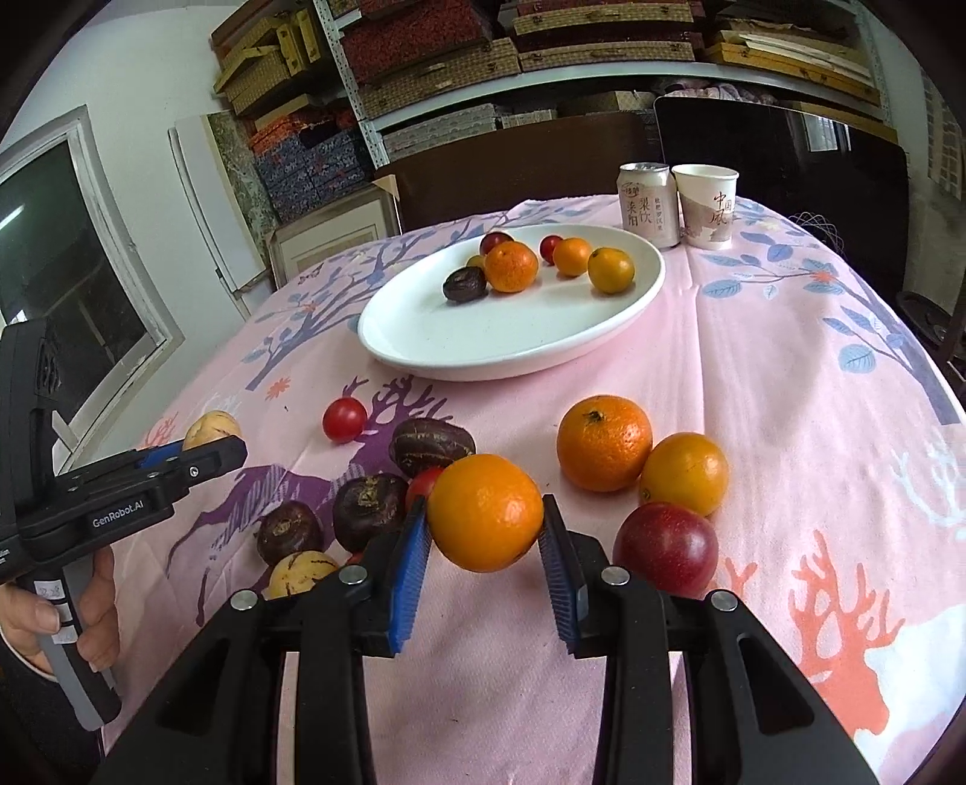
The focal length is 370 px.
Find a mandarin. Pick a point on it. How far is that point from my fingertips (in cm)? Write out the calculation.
Where the fingertips would meet: at (489, 514), depth ≈ 12.9 cm
Mandarin: at (604, 442), depth ≈ 14.7 cm
Ahead = object depth - fingertip depth = 14.7 - 12.9 = 1.8 cm
Right of the fingertips ≈ 4.7 cm
Down from the fingertips ≈ -2.4 cm
Total distance = sqrt(ahead^2 + right^2 + down^2) = sqrt(1.8^2 + 4.7^2 + (-2.4)^2) = 5.6 cm
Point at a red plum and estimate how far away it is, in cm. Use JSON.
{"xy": [666, 548], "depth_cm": 10.4}
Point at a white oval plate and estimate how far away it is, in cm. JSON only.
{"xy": [459, 339], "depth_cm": 28.5}
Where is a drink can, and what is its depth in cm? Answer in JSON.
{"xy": [648, 204], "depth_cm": 30.3}
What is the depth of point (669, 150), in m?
0.736
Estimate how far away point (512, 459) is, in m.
0.196
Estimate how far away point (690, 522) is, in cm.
10.6
